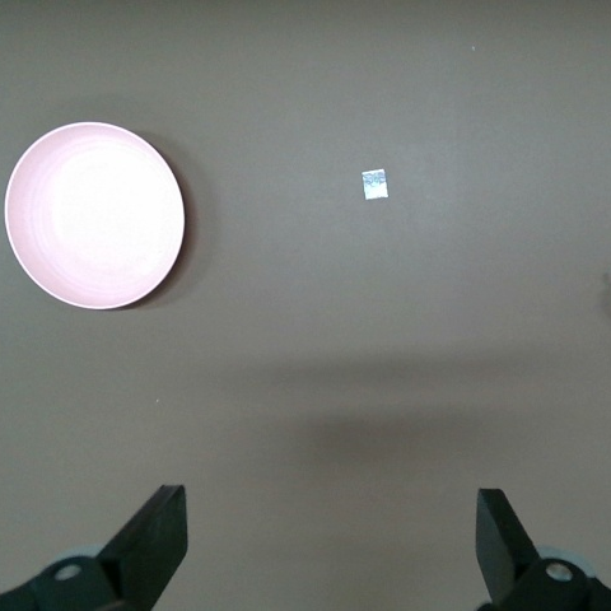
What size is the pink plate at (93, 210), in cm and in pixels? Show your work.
Actual size ≈ 19.7 cm
Edges: (94, 122), (94, 308)
Size in pixels = 308 − 122 = 186 px
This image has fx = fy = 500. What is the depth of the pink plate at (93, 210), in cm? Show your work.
Distance from the camera = focal length × actual size / size in pixels = 500 × 19.7 / 186 = 53.0 cm
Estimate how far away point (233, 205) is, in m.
0.541
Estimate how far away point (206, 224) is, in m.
0.545
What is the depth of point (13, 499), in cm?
59.6
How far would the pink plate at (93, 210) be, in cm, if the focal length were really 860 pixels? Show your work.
Distance from the camera = focal length × actual size / size in pixels = 860 × 19.7 / 186 = 91.1 cm
